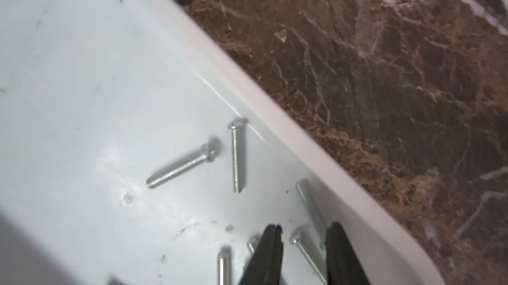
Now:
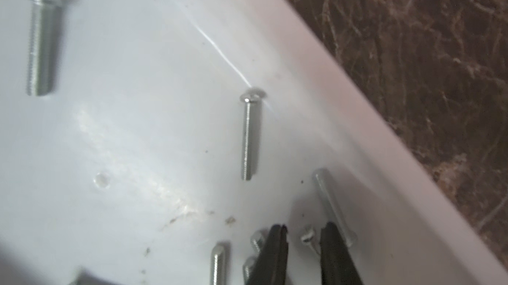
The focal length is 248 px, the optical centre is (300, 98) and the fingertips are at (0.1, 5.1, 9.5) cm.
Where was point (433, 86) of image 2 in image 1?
[402, 111]
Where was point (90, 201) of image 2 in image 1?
[118, 216]
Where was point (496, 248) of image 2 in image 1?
[478, 254]
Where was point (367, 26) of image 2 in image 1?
[341, 67]
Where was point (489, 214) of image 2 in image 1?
[466, 221]
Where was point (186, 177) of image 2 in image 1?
[192, 193]
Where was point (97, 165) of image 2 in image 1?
[124, 187]
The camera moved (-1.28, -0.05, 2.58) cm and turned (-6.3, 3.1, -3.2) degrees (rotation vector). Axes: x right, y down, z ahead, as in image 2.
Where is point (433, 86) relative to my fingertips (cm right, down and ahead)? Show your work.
In image 1: (402, 111)
Lens distortion: small
Without the rotation = (402, 111) rotated by (6.3, -3.1, 3.2) degrees = (386, 89)
Disparity in x = 386 - 433 = -47 px
Pixels from centre = 386 - 300 = 86 px
Depth = (focal length * move right - pixels from centre * move ahead) / disparity = (248 * (-1.28) - 86 * 2.58) / (-47) = (-317.44 - 221.88) / (-47) = -539.32 / (-47) = 11.5 cm
Right of the camera = (x - centre x) * depth / focal length = (433 - 300) * 11.5 / 248 = 6.2 cm
Down from the camera = (y - centre y) * depth / focal length = (86 - 98) * 11.5 / 248 = -0.6 cm
From the fingertips = (right, down, depth) - fingertips = (6.2, -0.6, 11.5) - (0.1, 5.1, 9.5) = (6.1, -5.7, 2.0) cm
Would the fingertips close on that exact spot? no
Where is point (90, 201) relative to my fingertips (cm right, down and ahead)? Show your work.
In image 1: (118, 216)
Lens distortion: small, but non-square pixels can throw off triangulation
Depth by eye ≈ 9.4 cm
Right of the camera ≈ -8.0 cm
Down from the camera ≈ 3.6 cm
From the fingertips = (right, down, depth) - fingertips = (-8.0, 3.6, 9.4) - (0.1, 5.1, 9.5) = (-8.1, -1.5, -0.1) cm
Would the fingertips close on that exact spot? no
